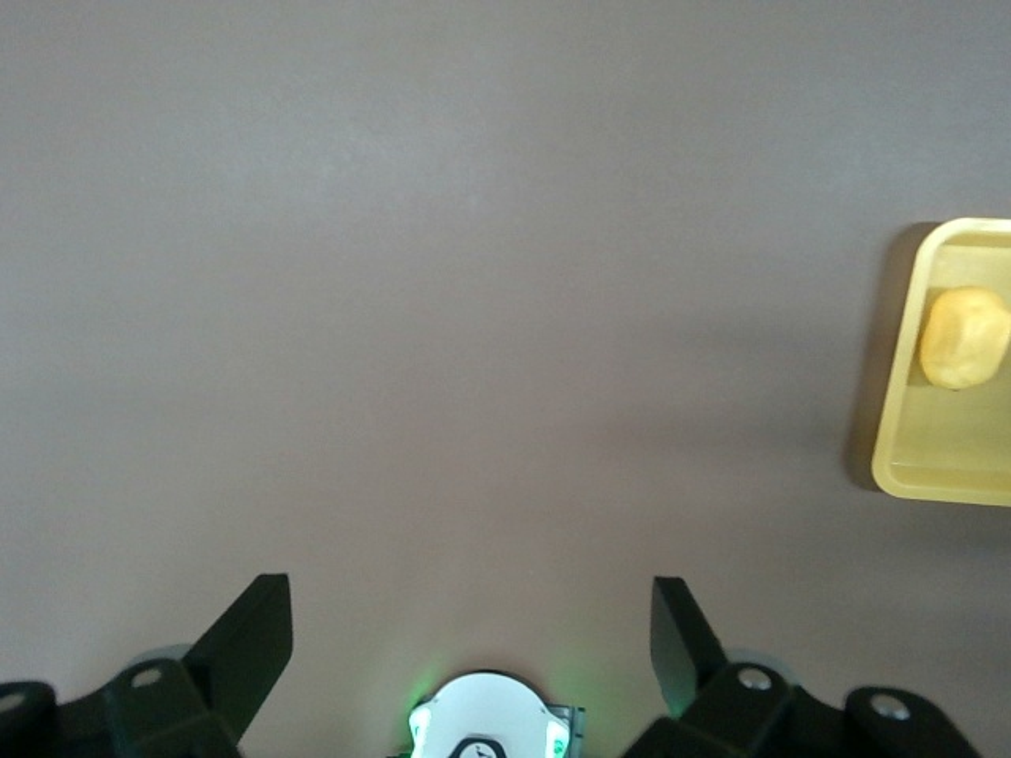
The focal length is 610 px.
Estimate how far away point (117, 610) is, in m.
0.741
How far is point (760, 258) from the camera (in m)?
0.564
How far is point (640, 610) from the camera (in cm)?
66.6
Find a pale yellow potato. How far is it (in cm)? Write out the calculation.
Pixel: (967, 332)
Edges: (965, 288), (965, 387)
Span in the image = 387 − 288 = 99 px
Physical span ≈ 8.7 cm
Distance from the camera = focal length × physical span / span in the image = 610 × 8.7 / 99 = 53.6 cm
